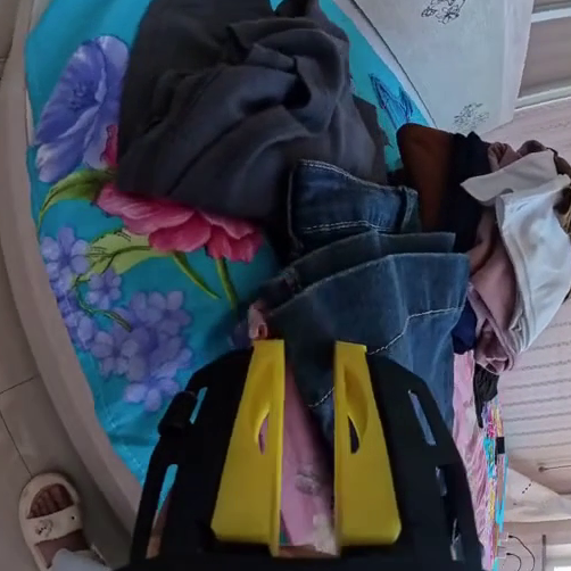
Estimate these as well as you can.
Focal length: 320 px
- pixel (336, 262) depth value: 22.4 cm
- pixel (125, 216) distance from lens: 20.4 cm
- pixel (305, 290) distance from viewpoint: 20.8 cm
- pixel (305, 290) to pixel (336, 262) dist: 3.4 cm
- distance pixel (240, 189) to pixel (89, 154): 11.1 cm
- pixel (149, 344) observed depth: 20.2 cm
